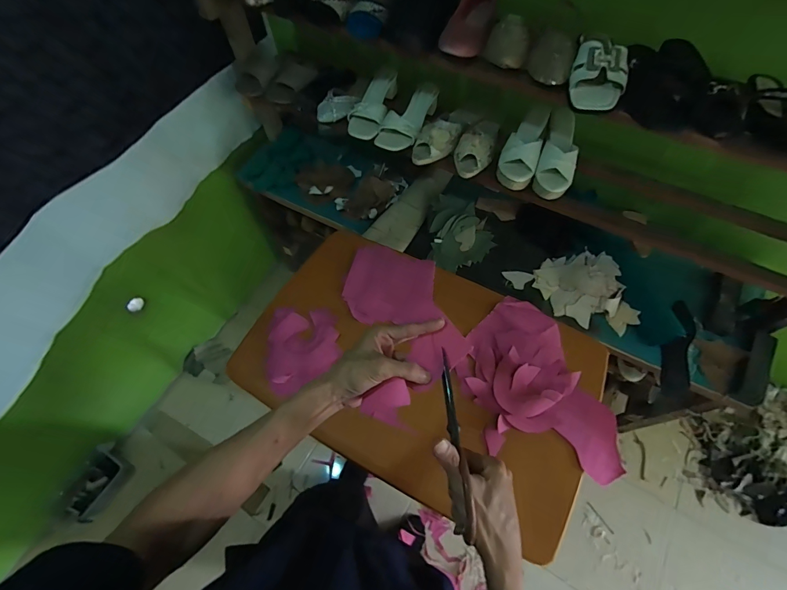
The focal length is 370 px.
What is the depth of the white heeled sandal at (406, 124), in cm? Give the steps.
Edges: (429, 83), (386, 149)
Physical size ≈ 20.3 cm
Size in the image = sqrt((429 - 386)^2 + (149 - 83)^2) = 79 px
Depth = focal length * physical size / size in the image = 370 * 20.3 / 79 = 95.1 cm
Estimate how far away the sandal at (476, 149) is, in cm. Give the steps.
Edges: (489, 120), (462, 178)
Physical size ≈ 15.3 cm
Size in the image = sqrt((489 - 462)^2 + (178 - 120)^2) = 64 px
Depth = focal length * physical size / size in the image = 370 * 15.3 / 64 = 88.5 cm
